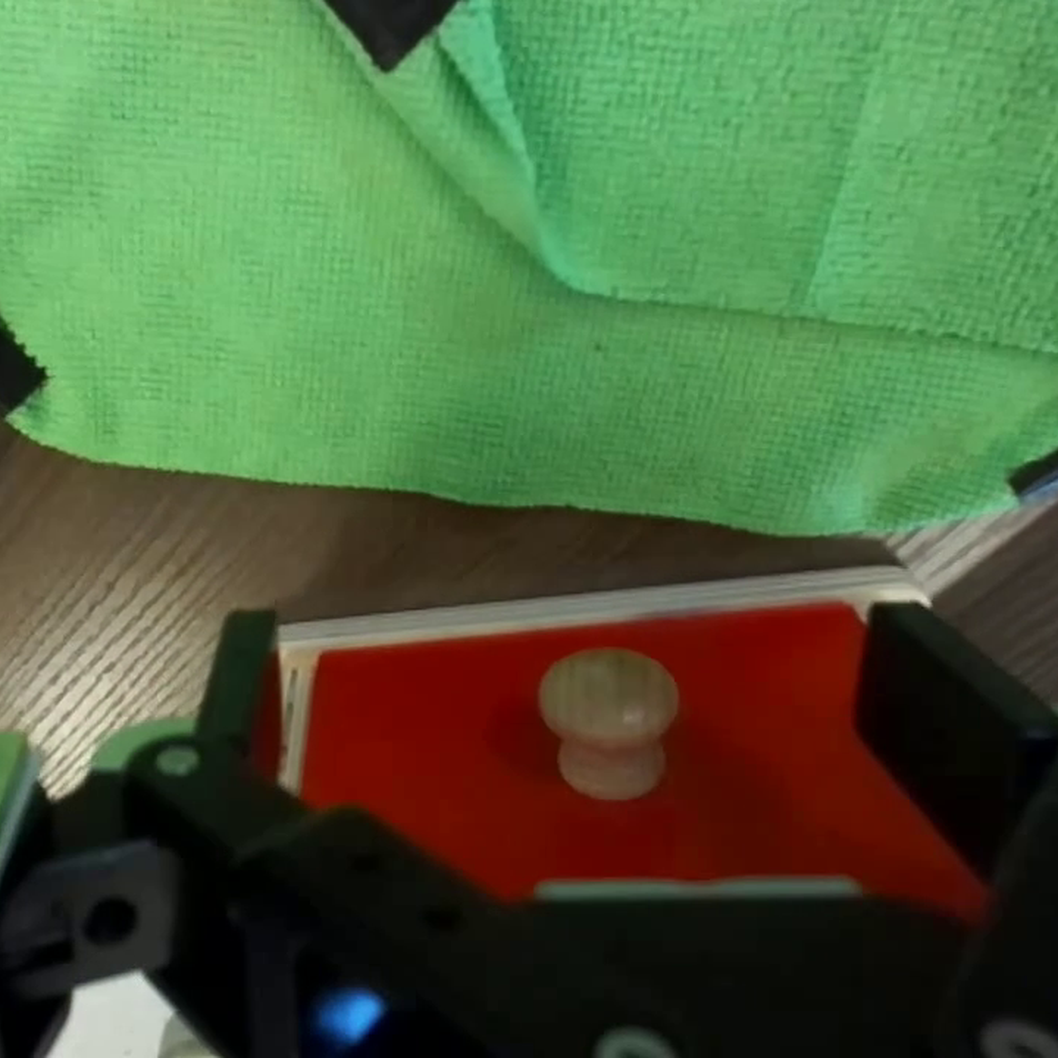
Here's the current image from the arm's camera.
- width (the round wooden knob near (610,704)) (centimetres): 2.1
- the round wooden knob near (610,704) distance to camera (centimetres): 18.4
